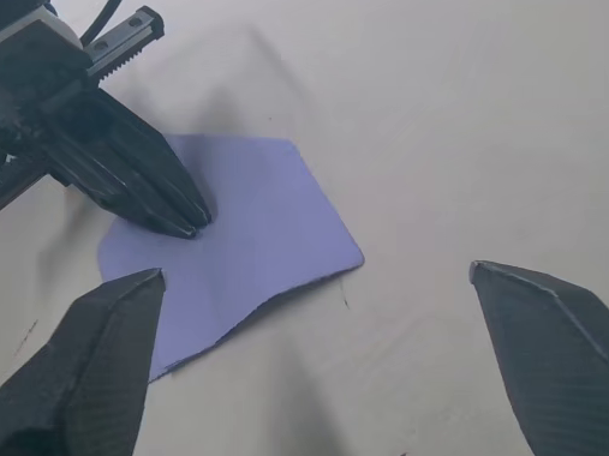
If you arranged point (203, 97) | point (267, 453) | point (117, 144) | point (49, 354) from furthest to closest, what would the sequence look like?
1. point (203, 97)
2. point (117, 144)
3. point (267, 453)
4. point (49, 354)

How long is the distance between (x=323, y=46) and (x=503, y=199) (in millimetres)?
123

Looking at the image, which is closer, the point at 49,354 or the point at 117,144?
the point at 49,354

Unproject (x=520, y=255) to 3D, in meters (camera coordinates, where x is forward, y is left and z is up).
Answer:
(0.140, -0.063, -0.008)

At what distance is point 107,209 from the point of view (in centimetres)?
17.1

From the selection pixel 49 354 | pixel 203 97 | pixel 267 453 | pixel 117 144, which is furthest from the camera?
pixel 203 97

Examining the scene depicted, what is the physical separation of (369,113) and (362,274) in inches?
2.96

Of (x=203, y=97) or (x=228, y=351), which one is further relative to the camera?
(x=203, y=97)

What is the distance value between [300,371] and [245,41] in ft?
0.614

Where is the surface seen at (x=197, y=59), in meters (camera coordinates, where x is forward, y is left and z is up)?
(0.259, 0.060, 0.094)

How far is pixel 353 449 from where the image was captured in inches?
4.78

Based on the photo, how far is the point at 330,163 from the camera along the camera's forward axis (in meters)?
0.182

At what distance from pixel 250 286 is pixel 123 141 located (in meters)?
0.074

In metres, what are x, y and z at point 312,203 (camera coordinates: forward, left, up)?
(0.169, -0.003, 0.009)

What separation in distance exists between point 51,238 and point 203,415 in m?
0.125

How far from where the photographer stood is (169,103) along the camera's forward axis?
0.241 m

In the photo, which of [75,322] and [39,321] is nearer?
[75,322]

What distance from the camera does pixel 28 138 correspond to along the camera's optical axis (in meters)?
0.172

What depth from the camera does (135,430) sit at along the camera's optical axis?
0.079 metres

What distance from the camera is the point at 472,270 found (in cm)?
10.2

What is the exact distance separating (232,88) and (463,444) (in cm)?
18.4

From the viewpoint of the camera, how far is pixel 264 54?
0.788 feet

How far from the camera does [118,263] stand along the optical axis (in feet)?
0.601
